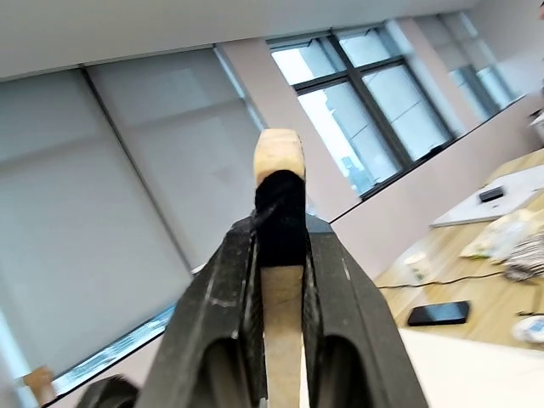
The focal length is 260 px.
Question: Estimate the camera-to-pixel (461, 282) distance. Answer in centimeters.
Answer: 78.1 cm

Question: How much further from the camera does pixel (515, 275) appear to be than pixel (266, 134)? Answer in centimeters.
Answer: 57.1 cm

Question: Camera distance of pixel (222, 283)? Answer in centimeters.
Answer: 6.1 cm

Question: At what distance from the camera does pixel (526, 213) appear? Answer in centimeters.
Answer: 85.0 cm

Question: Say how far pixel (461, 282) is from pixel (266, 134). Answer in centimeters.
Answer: 92.3 cm

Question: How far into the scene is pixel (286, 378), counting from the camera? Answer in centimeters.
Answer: 9.8 cm

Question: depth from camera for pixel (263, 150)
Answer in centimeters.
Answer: 7.5 cm

